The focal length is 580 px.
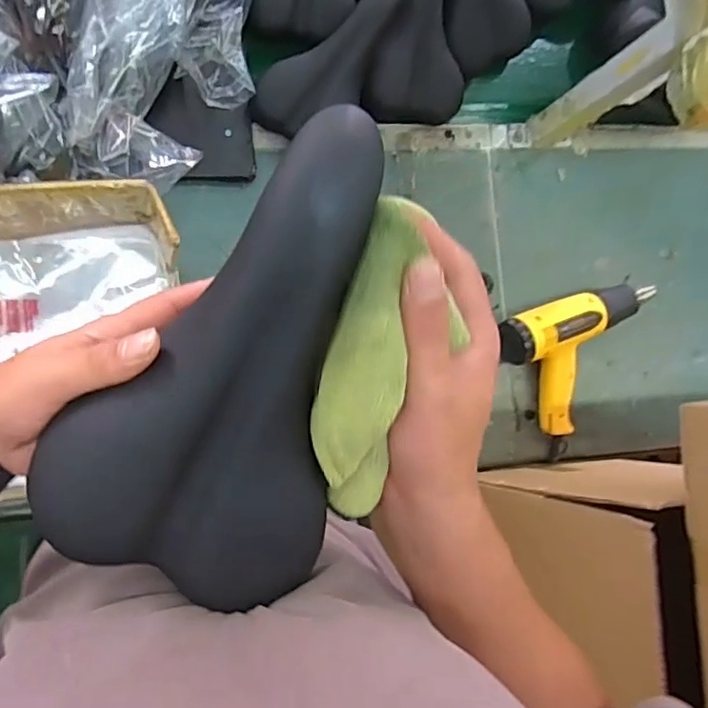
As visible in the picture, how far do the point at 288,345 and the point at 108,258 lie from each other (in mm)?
516

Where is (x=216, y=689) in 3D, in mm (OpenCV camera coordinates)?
(-58, 139, 227)

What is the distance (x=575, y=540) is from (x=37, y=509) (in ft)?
1.831

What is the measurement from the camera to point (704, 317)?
1.107 m

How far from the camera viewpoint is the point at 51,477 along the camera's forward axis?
27.4 cm

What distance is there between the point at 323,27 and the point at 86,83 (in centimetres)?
38.0

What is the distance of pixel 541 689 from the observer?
0.378 metres

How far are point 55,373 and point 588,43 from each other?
3.780 feet

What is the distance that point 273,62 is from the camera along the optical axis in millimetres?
841

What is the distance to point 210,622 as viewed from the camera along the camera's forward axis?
277 millimetres

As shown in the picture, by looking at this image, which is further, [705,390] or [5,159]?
[705,390]

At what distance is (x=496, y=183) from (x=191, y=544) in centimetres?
84.6

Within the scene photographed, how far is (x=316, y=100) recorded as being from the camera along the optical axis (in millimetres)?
852

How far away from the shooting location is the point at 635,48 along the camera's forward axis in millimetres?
810

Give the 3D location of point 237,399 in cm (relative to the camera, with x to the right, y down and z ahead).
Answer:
(-5.8, 2.2, 27.3)

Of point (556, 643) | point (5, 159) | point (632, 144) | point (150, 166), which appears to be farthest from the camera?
point (632, 144)

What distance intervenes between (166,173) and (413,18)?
431 mm

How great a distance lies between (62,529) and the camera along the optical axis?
0.273m

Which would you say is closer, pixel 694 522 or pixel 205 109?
pixel 694 522

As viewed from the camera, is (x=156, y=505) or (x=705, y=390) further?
(x=705, y=390)

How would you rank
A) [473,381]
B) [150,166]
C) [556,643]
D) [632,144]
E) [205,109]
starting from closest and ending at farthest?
[473,381] → [556,643] → [150,166] → [205,109] → [632,144]

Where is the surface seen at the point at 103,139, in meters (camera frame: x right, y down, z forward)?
(-0.303, -0.256, 0.660)

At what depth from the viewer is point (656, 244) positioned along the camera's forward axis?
1.114m
